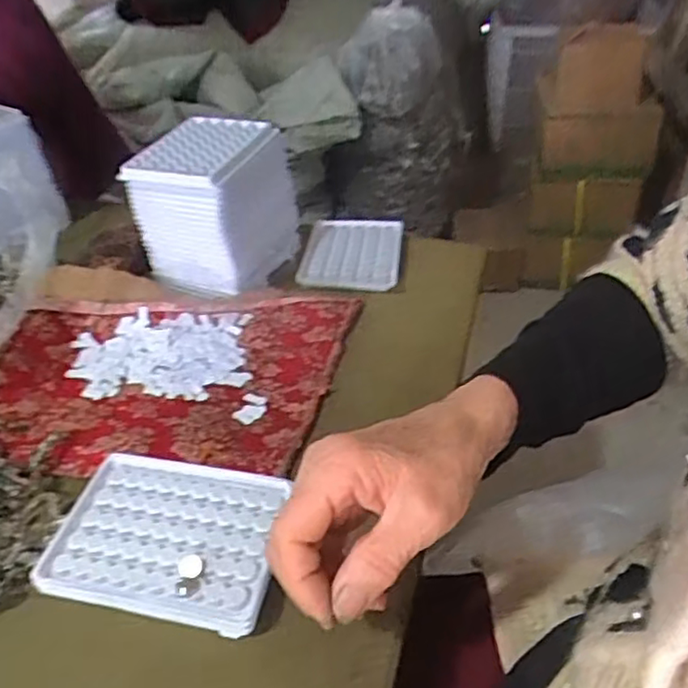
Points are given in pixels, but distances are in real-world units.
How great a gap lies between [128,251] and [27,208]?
0.324 ft

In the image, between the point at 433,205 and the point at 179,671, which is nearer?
the point at 179,671

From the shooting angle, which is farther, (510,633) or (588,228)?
(588,228)

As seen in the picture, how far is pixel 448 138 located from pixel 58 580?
5.824ft

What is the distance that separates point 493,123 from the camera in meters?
2.63

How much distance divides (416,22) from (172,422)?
5.015 feet

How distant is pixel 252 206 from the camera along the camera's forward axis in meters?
0.59

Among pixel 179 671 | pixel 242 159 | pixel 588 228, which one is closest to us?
pixel 179 671

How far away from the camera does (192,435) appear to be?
1.530 ft

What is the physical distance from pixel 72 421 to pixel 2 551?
0.11 m

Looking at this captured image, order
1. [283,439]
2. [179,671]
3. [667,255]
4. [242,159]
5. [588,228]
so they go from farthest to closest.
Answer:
[588,228]
[242,159]
[283,439]
[667,255]
[179,671]

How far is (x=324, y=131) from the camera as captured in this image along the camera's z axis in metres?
1.69

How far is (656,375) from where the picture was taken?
0.41 m

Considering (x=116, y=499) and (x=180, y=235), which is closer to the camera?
(x=116, y=499)

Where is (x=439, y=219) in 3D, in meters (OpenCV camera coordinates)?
(0.294, -0.381, 1.993)

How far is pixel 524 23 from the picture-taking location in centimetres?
257.2

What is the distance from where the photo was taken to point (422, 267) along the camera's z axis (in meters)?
0.65

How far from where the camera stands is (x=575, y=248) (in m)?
1.88

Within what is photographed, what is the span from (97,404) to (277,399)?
138 millimetres

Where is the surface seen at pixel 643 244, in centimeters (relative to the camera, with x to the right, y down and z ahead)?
(18.6, -6.2, 40.3)

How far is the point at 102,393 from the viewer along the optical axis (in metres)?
0.51

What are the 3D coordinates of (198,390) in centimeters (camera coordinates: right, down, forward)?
(-11.3, 3.6, 50.3)

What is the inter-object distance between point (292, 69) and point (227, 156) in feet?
4.69
